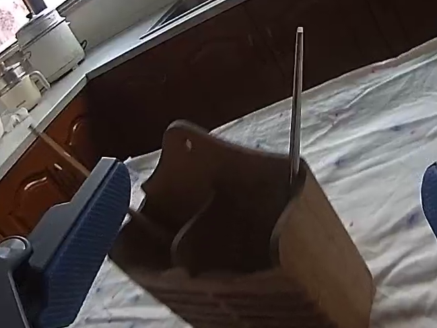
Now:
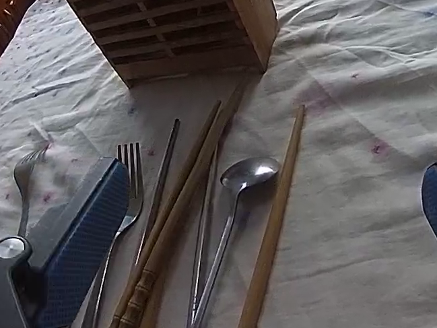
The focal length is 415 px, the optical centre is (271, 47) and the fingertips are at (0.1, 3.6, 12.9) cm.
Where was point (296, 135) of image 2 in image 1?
out of view
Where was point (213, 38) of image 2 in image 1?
out of view
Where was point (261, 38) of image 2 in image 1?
[358, 322]
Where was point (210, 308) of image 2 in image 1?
out of view
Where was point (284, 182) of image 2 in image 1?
out of view
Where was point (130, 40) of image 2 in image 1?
[213, 320]
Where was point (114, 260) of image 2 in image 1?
out of view
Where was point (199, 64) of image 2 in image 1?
out of view
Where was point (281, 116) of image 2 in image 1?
out of view
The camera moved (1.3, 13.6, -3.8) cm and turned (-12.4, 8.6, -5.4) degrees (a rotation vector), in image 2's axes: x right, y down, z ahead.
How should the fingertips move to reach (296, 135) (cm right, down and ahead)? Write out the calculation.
In image 1: out of view, so can't triangulate
Depth: about 23.5 cm
Right of the camera = (x - centre x) * depth / focal length = (296 - 271) * 23.5 / 415 = 1.4 cm
Down from the camera = (y - centre y) * depth / focal length = (135 - 47) * 23.5 / 415 = 5.0 cm
Offset = (right, down, depth) - fingertips = (1.4, 5.0, 23.5) - (0.1, 3.6, 12.9) = (1.3, 1.4, 10.6) cm
Between the fingers? no
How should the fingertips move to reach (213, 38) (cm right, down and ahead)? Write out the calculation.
In image 1: out of view, so can't triangulate
Depth: about 28.6 cm
Right of the camera = (x - centre x) * depth / focal length = (213 - 271) * 28.6 / 415 = -4.0 cm
Down from the camera = (y - centre y) * depth / focal length = (38 - 47) * 28.6 / 415 = -0.6 cm
Offset = (right, down, depth) - fingertips = (-4.0, -0.6, 28.6) - (0.1, 3.6, 12.9) = (-4.1, -4.2, 15.7) cm
Between the fingers? no
